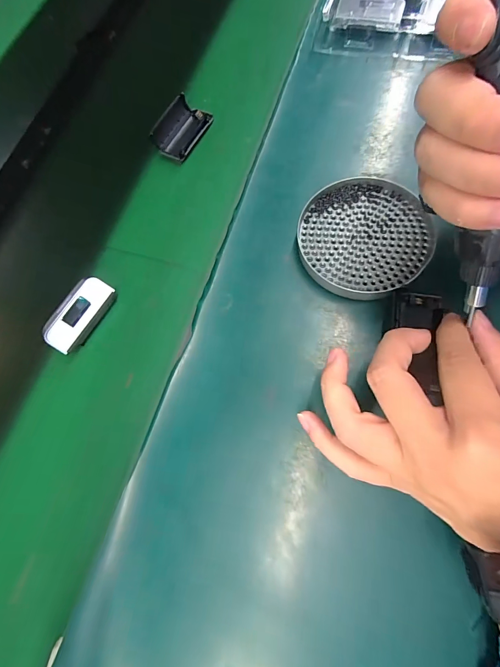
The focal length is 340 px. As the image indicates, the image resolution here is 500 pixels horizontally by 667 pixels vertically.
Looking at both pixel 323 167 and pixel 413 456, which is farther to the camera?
pixel 323 167

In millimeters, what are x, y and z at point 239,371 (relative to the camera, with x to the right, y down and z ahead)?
(-10, 27, 302)

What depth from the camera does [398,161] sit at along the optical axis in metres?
0.32

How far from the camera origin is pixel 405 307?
0.29 metres

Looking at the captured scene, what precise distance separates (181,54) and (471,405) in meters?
0.96

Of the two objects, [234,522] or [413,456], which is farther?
[234,522]

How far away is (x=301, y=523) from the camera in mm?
276

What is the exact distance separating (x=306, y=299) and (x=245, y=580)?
8.40 inches

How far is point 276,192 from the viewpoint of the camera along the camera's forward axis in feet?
1.08

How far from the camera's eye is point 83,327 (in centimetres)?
32.5

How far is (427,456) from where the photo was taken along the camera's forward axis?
0.630 ft

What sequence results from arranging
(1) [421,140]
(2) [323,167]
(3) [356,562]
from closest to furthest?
(1) [421,140]
(3) [356,562]
(2) [323,167]

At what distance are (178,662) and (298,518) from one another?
0.391 ft

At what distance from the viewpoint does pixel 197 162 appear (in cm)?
36.9

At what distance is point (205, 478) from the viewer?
0.926 ft

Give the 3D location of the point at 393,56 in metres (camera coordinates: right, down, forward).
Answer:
(0.167, -0.326, 0.350)

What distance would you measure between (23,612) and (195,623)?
0.449ft

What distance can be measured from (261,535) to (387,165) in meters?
0.34

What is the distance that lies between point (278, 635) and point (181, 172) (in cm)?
41.9

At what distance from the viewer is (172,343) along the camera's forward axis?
12.29 inches

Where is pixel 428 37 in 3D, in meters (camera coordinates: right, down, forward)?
(0.198, -0.331, 0.331)

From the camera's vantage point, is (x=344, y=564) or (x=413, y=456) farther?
(x=344, y=564)

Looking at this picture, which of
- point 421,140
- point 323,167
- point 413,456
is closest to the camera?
point 421,140
